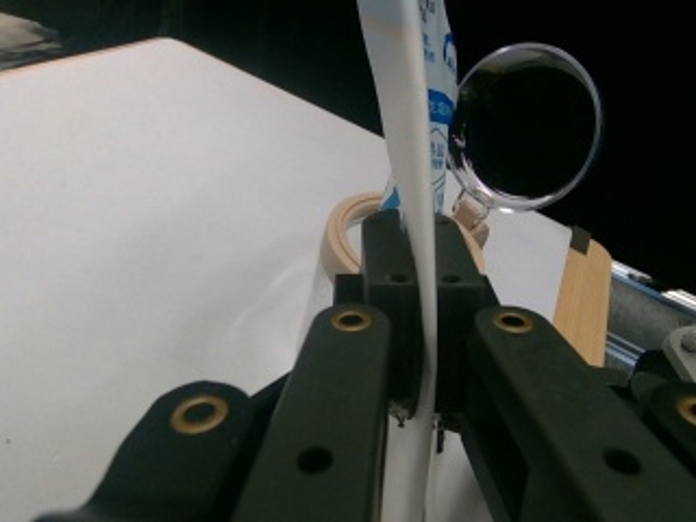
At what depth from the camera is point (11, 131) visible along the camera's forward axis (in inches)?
14.69

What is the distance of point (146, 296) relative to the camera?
28.7cm

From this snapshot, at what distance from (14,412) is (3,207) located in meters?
0.153

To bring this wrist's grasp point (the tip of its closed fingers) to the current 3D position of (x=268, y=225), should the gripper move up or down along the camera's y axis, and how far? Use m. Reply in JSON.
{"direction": "up", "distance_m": 0.029}

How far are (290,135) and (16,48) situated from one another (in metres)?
1.784

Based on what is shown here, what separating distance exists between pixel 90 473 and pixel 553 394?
0.719 feet

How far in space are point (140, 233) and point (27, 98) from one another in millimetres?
196

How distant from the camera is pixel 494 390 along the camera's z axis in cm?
6.8

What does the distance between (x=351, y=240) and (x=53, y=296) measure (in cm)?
17.7

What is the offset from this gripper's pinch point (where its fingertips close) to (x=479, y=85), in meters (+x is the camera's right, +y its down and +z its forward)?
(0.050, -0.089, 0.120)

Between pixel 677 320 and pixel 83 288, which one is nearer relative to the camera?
pixel 83 288

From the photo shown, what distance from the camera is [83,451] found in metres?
0.217

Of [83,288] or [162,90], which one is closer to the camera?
[83,288]

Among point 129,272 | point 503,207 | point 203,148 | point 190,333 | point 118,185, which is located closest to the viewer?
point 503,207

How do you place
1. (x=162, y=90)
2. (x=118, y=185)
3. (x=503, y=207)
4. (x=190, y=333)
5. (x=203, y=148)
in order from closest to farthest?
(x=503, y=207)
(x=190, y=333)
(x=118, y=185)
(x=203, y=148)
(x=162, y=90)

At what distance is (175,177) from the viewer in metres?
0.377

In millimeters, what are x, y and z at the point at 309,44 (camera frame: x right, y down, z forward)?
(-105, -606, 1327)

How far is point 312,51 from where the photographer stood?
1334 mm

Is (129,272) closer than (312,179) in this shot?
Yes

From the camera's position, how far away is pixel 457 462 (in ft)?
0.822

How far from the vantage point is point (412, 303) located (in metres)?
0.087

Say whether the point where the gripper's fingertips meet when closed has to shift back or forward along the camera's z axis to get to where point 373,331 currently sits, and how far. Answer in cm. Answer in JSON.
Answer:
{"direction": "back", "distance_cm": 3.5}

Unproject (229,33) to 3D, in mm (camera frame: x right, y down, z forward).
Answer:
(-358, -690, 1449)

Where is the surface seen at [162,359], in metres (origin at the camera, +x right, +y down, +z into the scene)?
(-0.100, 0.053, 0.259)

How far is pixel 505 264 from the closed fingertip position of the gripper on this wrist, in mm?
309

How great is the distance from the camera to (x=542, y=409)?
57 mm

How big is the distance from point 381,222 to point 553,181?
14.0 cm
